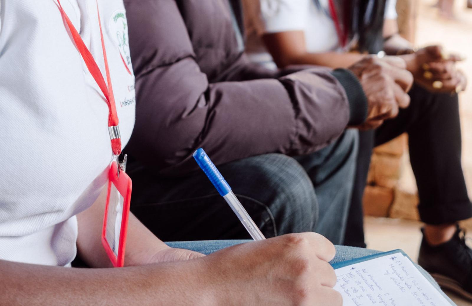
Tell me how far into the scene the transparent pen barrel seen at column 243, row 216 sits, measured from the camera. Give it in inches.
23.6 inches
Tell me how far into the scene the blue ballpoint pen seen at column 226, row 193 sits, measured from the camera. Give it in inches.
23.4 inches
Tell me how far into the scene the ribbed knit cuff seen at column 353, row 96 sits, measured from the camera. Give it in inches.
35.1 inches
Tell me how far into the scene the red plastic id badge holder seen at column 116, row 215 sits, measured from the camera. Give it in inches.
23.8 inches
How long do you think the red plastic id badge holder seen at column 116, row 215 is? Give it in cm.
9.5 centimeters
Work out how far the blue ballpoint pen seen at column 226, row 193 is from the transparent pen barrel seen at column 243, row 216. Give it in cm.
2.7 centimeters
